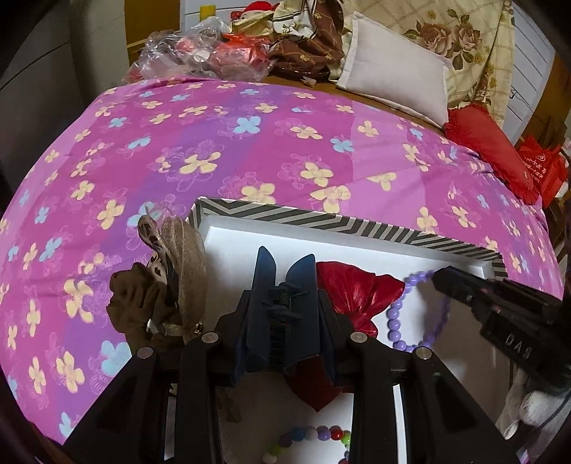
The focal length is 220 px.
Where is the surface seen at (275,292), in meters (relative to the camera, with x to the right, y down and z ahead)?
(-0.006, 0.028, 0.116)

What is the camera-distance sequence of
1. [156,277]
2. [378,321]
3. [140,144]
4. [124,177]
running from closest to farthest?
[156,277] → [378,321] → [124,177] → [140,144]

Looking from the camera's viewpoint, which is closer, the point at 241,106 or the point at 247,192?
the point at 247,192

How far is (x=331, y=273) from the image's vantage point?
0.517ft

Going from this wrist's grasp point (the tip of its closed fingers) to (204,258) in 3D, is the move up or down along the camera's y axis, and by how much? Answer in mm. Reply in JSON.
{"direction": "up", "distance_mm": 25}

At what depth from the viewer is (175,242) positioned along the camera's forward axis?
9.7 centimetres

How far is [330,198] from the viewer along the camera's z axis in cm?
20.9

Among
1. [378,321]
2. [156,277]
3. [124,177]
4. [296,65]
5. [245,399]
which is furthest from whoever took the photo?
[296,65]

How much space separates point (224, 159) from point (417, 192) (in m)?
0.239

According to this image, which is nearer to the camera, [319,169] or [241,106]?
[319,169]

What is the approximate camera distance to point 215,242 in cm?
17.3

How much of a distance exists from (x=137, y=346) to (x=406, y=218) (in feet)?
0.866

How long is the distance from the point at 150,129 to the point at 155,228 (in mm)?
277

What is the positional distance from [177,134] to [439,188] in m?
0.386

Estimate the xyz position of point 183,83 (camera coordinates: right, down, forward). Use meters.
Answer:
(-0.251, -0.383, 0.395)

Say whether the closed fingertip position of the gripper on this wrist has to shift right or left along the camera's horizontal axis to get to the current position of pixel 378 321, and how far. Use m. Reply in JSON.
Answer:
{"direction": "right", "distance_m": 0.073}

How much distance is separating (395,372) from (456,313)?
16.9cm

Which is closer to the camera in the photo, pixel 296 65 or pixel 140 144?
pixel 140 144

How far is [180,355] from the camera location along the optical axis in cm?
6.8

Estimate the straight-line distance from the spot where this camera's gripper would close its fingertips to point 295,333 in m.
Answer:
0.035

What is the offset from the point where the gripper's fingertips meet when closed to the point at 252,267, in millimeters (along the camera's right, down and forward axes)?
(-26, -14, 37)

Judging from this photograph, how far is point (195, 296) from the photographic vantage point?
0.104m

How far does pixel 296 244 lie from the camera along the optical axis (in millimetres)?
180

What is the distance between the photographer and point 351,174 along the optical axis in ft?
0.816

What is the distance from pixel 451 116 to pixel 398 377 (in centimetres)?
84.3

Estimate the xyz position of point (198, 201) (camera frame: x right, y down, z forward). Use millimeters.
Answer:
(-65, -28, 151)

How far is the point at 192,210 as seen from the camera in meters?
0.147
